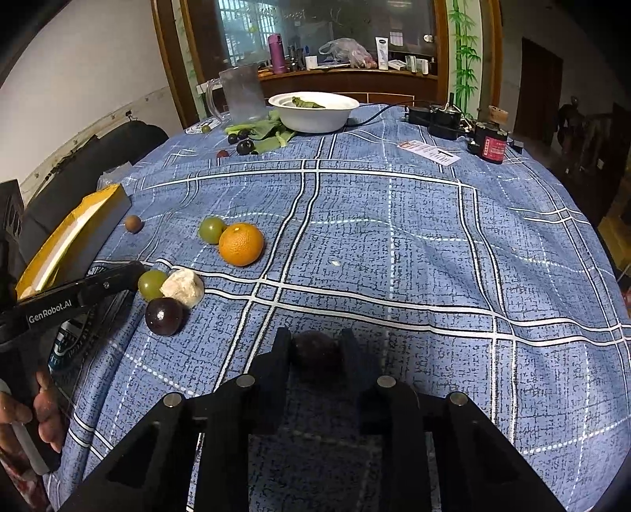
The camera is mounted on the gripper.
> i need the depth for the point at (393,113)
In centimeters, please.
~42.0 centimeters
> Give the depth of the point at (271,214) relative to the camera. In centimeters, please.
~21.2 centimeters
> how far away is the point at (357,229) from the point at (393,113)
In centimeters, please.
~41.2 centimeters
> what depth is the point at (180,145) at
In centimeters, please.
~44.3 centimeters
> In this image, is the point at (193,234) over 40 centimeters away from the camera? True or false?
False
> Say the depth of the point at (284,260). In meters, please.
~0.174 meters
